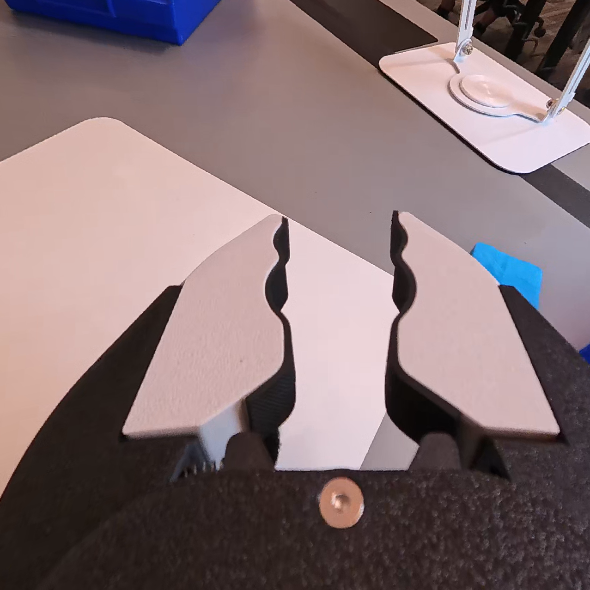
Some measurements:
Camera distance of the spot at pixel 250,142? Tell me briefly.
It's about 0.320 m away.
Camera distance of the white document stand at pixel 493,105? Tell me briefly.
It's about 0.358 m away.
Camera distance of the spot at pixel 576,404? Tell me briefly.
It's about 0.063 m away.
